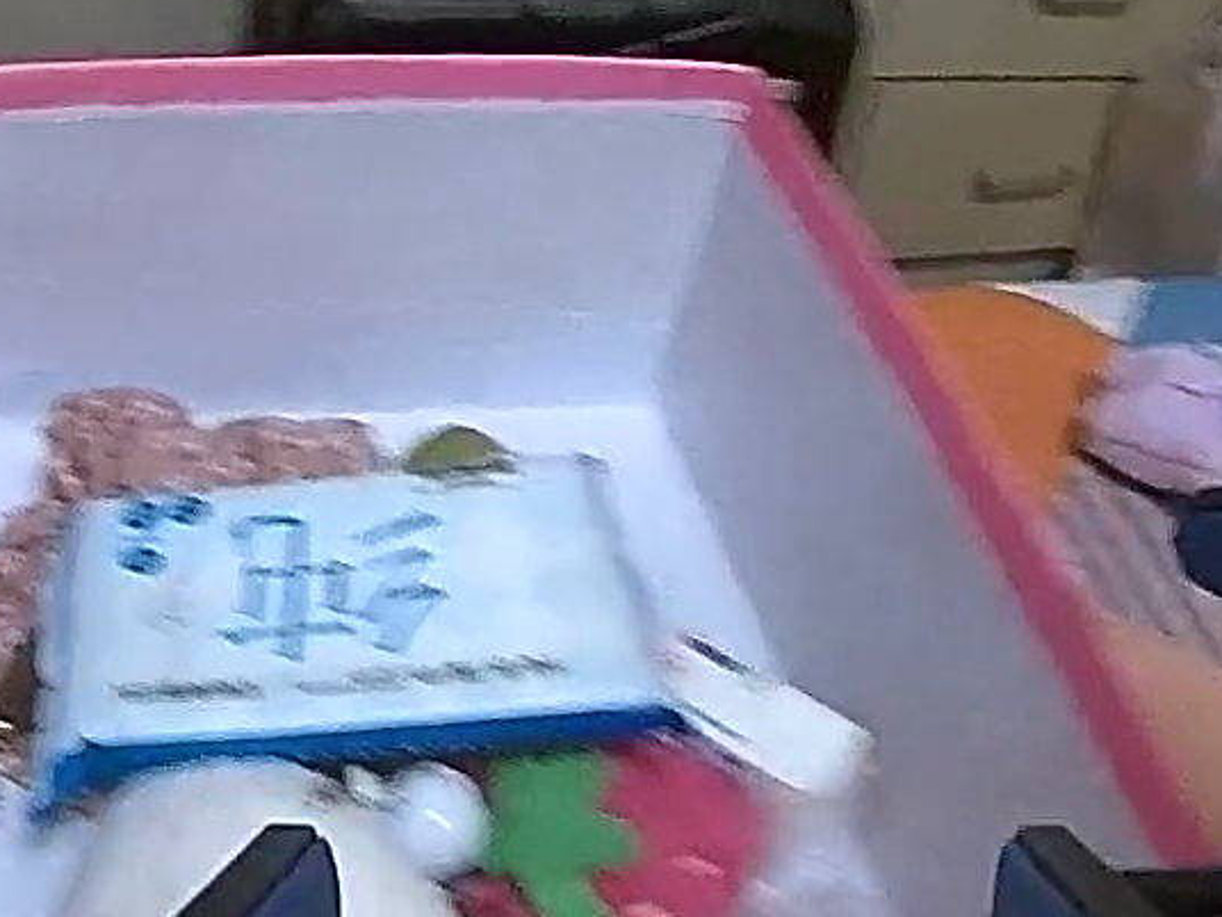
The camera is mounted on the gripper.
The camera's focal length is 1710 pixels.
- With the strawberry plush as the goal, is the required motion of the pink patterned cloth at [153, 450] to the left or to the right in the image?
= right
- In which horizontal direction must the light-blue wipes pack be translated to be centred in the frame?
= right
